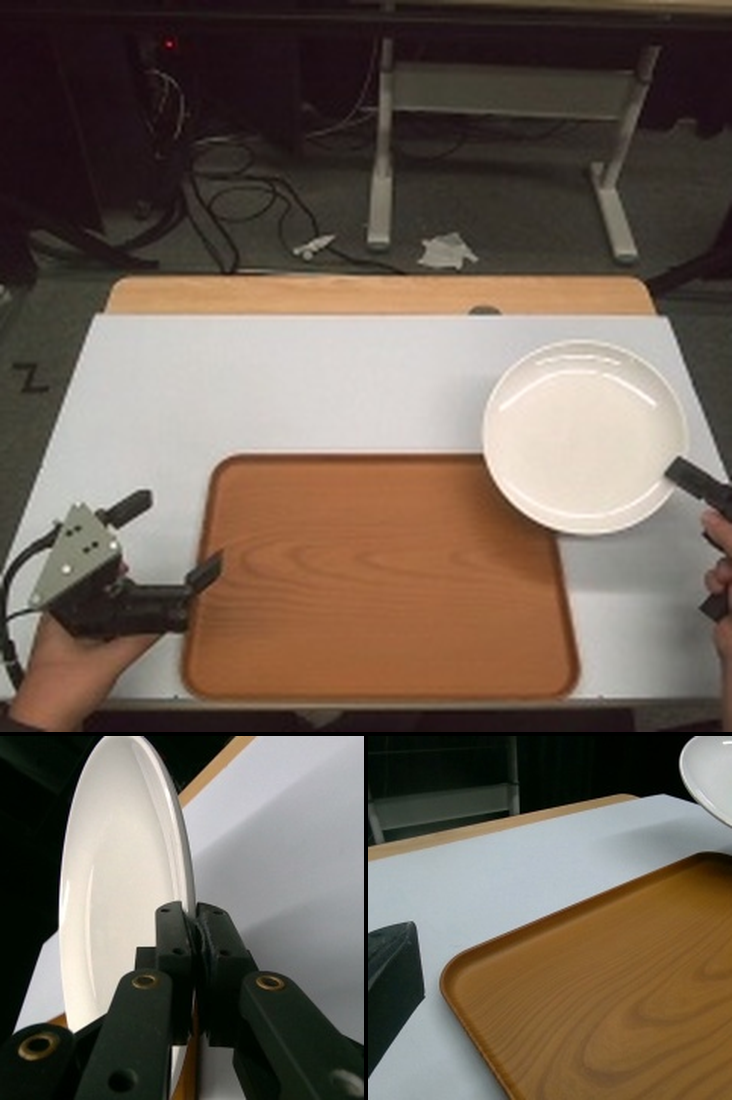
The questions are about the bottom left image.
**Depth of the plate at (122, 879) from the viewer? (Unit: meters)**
About 0.211 m

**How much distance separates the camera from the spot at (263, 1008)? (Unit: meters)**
About 0.063 m

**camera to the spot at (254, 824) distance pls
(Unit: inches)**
About 11.4 in

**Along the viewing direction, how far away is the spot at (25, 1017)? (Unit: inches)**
About 25.3 in

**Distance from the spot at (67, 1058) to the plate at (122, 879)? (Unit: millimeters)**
About 166 mm

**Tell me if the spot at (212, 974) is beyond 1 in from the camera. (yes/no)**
Yes

